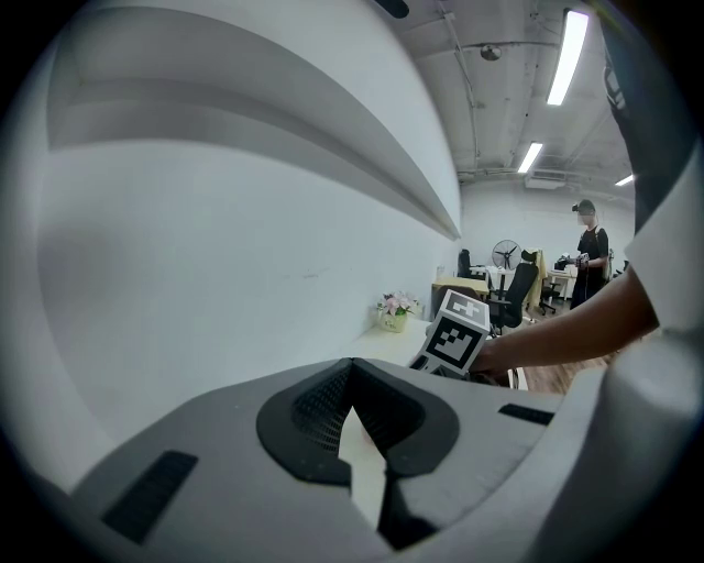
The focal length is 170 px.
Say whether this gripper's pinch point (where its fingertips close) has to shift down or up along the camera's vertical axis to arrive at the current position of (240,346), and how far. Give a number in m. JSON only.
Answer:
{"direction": "down", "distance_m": 0.094}

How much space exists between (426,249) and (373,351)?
117.4 cm

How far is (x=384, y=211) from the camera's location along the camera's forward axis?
2.447 feet

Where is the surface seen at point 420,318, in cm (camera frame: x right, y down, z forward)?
(67.1, 37.3, 148.9)

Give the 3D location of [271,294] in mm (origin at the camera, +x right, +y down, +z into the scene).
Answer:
(-182, 34, 361)

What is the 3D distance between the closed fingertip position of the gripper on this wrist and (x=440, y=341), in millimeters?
124

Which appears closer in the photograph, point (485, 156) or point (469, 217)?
point (485, 156)

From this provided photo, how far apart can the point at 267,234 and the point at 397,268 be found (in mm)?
733

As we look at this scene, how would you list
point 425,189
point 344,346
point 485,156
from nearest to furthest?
point 344,346 < point 425,189 < point 485,156

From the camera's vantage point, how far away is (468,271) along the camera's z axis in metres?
3.288

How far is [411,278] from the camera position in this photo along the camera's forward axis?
3.759ft

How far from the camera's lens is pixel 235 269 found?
0.965 ft

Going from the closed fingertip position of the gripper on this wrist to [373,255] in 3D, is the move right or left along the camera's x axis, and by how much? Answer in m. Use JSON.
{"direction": "right", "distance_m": 0.091}

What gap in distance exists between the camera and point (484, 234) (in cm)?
351.5

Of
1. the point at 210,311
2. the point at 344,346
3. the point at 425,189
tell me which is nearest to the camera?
the point at 210,311

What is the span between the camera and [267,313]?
35.7 cm

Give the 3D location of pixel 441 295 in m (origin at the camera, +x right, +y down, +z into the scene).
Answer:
(0.837, 0.147, 1.405)

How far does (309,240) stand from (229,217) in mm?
206

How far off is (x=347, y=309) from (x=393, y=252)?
0.435m

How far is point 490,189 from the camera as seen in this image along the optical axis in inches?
125.68

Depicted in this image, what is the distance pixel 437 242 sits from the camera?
1834 mm

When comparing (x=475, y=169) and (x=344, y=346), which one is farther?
(x=475, y=169)

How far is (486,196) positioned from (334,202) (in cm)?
489.1

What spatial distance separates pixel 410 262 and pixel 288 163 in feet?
3.141

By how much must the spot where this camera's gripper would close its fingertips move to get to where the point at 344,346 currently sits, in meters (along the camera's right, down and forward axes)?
(-0.028, 0.202, 0.488)

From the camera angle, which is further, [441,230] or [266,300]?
[441,230]

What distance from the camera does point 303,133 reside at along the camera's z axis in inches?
14.22
